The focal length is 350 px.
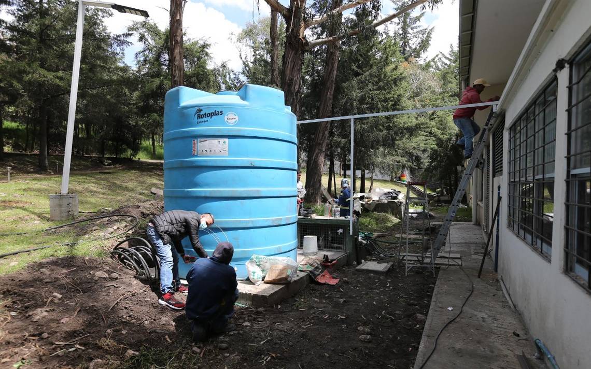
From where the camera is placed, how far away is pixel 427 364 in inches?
122

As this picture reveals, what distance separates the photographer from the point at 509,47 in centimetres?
707

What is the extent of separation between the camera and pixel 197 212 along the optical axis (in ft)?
17.3

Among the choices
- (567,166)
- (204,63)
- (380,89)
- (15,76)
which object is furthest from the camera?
(204,63)

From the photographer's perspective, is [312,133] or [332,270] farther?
[312,133]

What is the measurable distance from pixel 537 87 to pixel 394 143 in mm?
16099

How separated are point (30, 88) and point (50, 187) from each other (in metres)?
5.77

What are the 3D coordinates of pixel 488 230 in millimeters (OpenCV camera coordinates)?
(5470, 1303, 10000)

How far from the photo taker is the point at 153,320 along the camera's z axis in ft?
13.7

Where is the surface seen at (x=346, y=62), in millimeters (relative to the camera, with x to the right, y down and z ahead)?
(2609, -6302, 18172)

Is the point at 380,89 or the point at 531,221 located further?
the point at 380,89

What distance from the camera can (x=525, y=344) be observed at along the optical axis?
3.50m

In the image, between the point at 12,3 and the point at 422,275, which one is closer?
the point at 422,275

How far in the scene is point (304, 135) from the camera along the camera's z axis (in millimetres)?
19641

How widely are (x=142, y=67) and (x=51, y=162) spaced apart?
26.7 feet

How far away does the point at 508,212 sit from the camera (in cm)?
566

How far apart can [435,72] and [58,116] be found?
112ft

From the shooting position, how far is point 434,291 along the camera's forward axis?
17.4 ft

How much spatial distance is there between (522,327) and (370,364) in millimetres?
1863

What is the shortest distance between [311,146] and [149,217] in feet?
23.4

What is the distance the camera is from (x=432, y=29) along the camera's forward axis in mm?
37625

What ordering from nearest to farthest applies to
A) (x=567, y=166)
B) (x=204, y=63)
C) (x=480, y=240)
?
1. (x=567, y=166)
2. (x=480, y=240)
3. (x=204, y=63)

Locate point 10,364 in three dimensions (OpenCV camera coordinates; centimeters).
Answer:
(-244, 154, 301)
